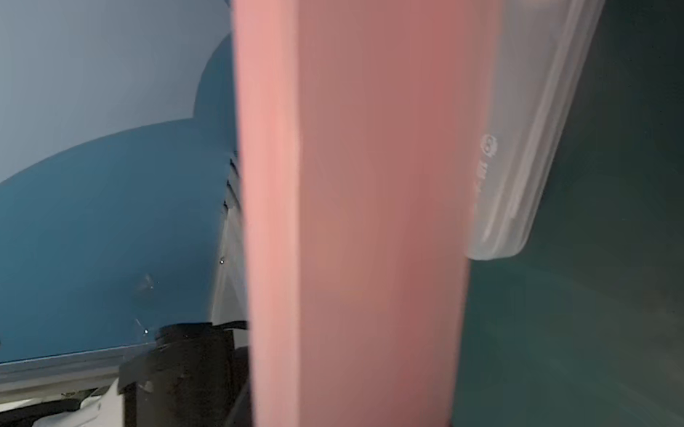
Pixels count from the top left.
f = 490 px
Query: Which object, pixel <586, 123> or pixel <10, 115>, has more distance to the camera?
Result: pixel <10, 115>
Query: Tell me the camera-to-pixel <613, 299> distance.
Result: 8.1 in
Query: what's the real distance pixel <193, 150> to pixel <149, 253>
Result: 5.9 in
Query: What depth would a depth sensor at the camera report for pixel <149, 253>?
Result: 26.1 in
